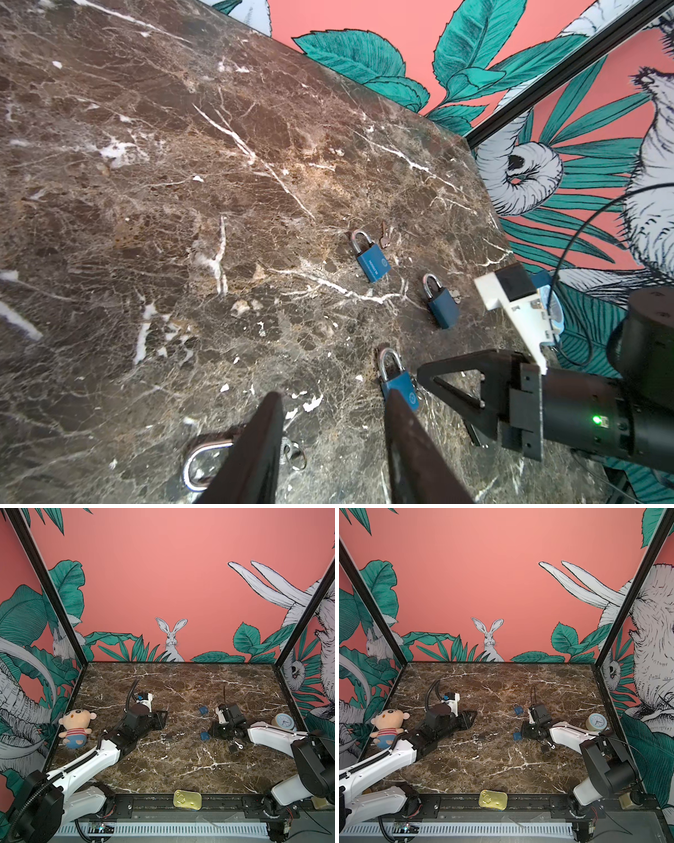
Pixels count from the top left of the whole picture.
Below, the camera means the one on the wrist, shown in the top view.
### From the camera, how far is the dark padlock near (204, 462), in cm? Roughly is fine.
The camera is 20 cm from the dark padlock near (204, 462).

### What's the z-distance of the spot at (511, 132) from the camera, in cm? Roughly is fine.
About 72 cm.

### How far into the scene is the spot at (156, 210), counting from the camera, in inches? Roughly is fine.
Close to 9 in.

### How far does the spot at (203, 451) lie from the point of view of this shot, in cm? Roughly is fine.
Its depth is about 20 cm.

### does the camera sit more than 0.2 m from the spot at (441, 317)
yes

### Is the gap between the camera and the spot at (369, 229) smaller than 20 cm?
no

